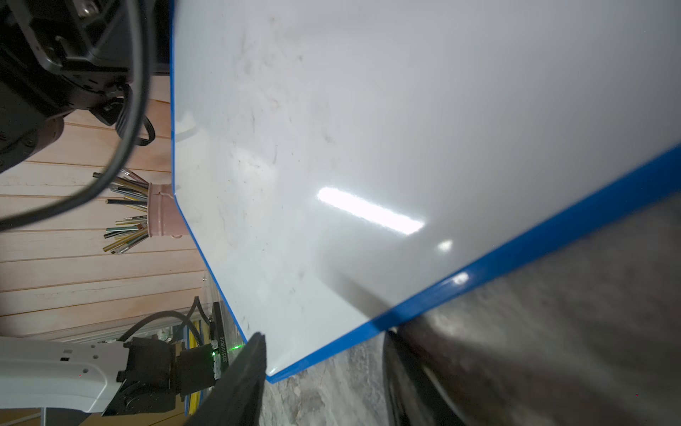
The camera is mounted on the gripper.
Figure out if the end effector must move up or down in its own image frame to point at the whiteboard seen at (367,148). up
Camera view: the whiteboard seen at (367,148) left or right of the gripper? right
